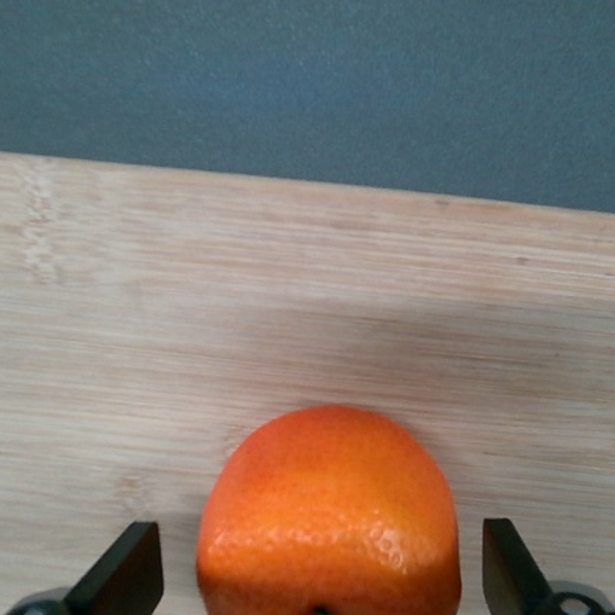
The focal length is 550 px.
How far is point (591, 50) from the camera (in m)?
0.147
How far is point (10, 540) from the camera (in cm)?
18.5
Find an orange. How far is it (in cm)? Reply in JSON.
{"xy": [328, 554], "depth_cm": 11.9}
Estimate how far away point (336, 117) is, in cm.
15.5
